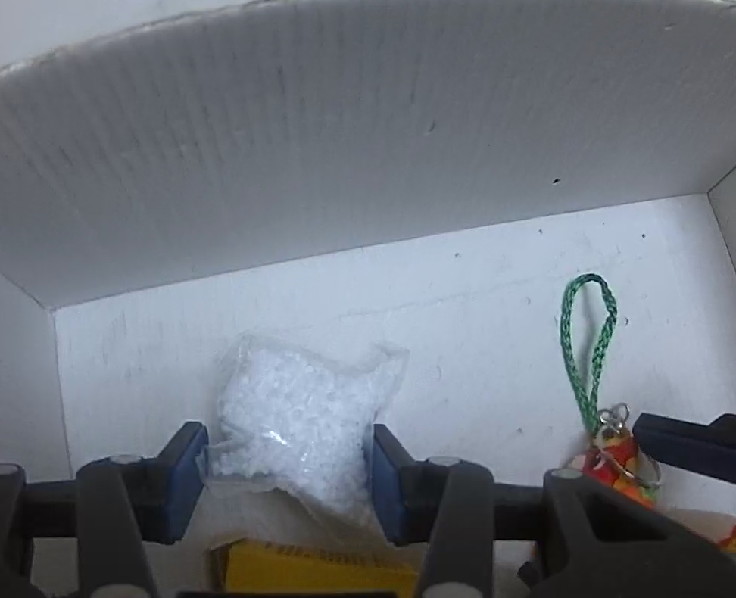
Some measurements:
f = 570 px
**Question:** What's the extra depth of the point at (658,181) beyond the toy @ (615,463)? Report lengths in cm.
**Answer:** That's about 2.5 cm.

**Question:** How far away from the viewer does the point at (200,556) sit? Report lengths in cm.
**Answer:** Looks like 15.1 cm.

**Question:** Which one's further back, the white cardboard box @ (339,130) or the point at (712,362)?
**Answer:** It's the point at (712,362).

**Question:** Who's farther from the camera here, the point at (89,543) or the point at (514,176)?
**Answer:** The point at (514,176) is the farther one.

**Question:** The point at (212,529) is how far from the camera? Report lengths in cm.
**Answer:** Its depth is about 15.4 cm.

